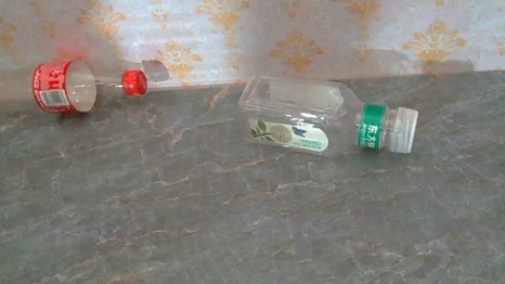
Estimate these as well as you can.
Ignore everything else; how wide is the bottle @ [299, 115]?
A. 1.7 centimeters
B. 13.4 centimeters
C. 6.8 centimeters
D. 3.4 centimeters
C
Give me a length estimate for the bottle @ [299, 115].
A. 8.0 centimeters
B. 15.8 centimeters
B
